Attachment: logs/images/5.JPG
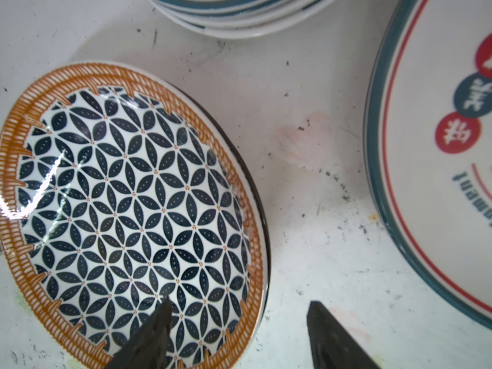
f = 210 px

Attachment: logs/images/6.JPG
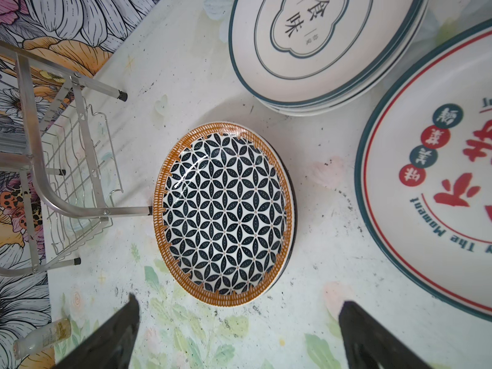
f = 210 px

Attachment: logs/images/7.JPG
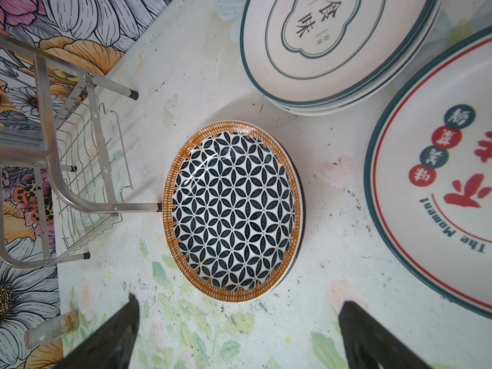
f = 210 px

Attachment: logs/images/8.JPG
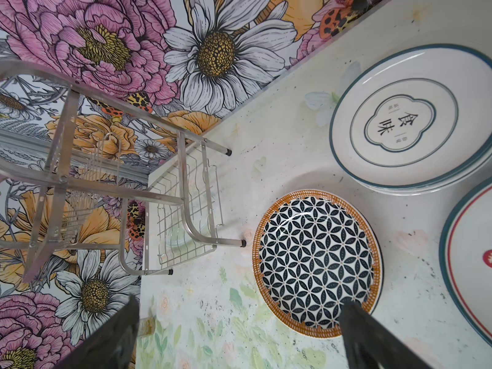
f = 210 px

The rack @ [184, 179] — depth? 40.4cm.
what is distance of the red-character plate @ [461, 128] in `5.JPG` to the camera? 10.4cm.
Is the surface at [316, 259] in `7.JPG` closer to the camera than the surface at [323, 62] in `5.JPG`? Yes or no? No.
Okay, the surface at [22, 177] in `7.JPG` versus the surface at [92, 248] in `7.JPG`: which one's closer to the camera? The surface at [92, 248] in `7.JPG`.
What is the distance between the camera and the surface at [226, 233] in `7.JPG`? 28.2cm.
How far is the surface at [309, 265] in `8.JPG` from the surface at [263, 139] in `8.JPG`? 27.5cm.
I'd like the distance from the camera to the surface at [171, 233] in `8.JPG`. 66.9cm.
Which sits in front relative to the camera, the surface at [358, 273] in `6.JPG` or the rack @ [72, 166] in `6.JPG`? The surface at [358, 273] in `6.JPG`.
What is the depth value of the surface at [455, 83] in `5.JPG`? 10.2cm.
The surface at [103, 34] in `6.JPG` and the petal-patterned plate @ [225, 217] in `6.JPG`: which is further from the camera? The surface at [103, 34] in `6.JPG`.
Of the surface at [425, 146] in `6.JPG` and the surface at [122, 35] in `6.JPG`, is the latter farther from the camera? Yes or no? Yes.
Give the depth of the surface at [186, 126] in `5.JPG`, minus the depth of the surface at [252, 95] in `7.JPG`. -17.7cm.
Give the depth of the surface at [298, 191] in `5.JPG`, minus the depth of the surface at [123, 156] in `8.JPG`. -66.8cm.
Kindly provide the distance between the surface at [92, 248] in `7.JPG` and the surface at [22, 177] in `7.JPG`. 41.3cm.
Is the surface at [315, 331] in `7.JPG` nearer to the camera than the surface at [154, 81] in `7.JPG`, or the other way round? The surface at [315, 331] in `7.JPG`.
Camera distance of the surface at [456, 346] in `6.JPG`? 17.3cm.
